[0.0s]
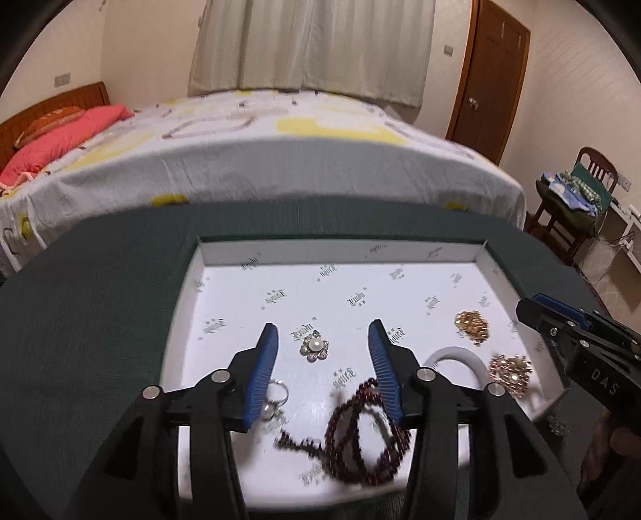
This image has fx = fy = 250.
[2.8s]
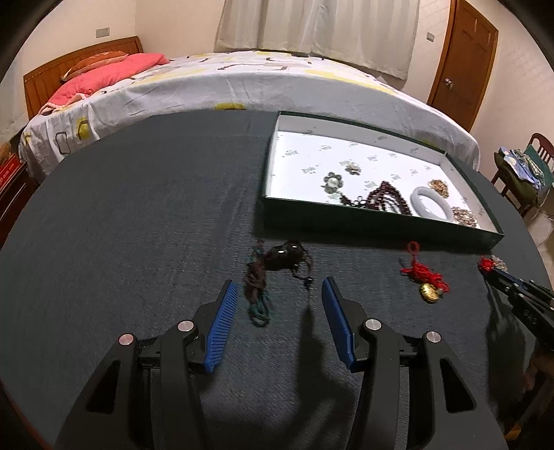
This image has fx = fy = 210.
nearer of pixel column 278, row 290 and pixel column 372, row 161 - pixel column 278, row 290
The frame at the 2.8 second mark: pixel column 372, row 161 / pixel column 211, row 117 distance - 33.1 cm
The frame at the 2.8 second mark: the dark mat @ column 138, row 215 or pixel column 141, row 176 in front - the dark mat @ column 138, row 215
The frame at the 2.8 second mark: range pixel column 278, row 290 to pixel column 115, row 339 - 13.1 cm
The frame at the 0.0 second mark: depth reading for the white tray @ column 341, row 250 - 24.2 cm
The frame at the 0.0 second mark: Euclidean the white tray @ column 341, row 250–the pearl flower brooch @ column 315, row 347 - 10.2 cm
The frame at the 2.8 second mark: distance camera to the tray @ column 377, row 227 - 17.0 cm
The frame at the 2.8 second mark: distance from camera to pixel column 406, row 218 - 15.7 cm
